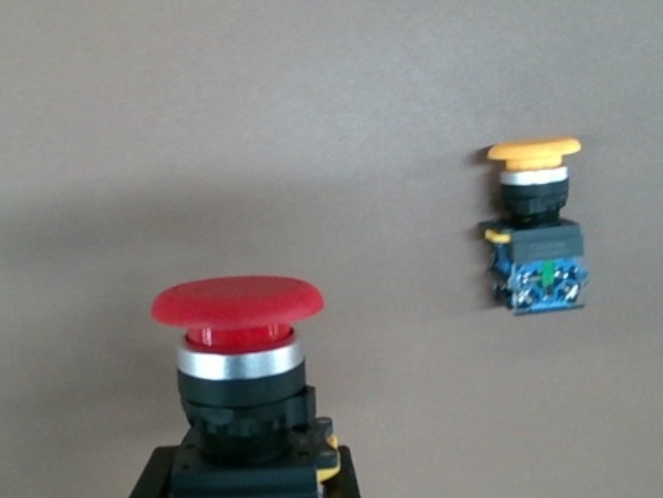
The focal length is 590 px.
Input: Give me the depth of the orange-yellow-capped button at (535, 227). Give it in m. Answer in JSON.
Output: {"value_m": 0.273}
Input: From the viewpoint of this shot, is pixel (636, 123) under 0.5 metres away? Answer in JSON.
Output: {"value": true}
Input: What's the z-distance of pixel (434, 155) from the camera in m? Answer in JSON.
Output: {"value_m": 0.290}
Input: How much distance lies between pixel (463, 281) and the orange-yellow-capped button at (535, 227), point to point in m? Answer in JSON.
Output: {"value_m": 0.046}
